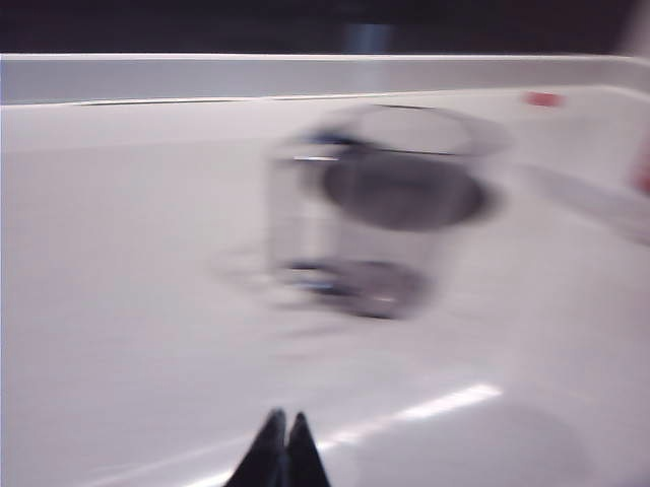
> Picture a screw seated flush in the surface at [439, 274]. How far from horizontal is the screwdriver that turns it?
Around 90°
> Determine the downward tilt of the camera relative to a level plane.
Around 32°
